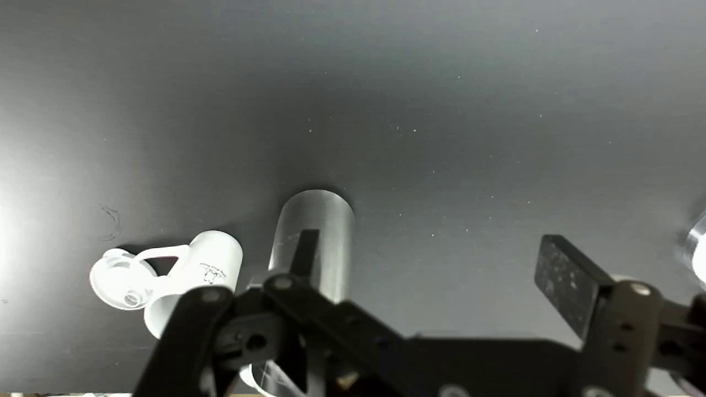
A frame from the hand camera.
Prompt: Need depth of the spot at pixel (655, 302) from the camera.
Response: It's roughly 11.0 centimetres from the lens.

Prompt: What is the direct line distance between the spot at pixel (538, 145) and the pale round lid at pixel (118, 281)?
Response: approx 57.3 centimetres

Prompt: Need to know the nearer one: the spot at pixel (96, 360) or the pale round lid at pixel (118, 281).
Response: The pale round lid at pixel (118, 281) is closer to the camera.

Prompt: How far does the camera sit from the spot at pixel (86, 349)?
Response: About 63.6 centimetres from the camera.

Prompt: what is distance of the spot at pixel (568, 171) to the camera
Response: The camera is 50.3 centimetres from the spot at pixel (568, 171).

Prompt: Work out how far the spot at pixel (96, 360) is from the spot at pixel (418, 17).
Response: About 69.4 centimetres.

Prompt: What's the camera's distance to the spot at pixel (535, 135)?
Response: Its depth is about 47.8 centimetres.

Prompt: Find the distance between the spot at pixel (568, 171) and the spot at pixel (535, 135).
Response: Around 7.0 centimetres.

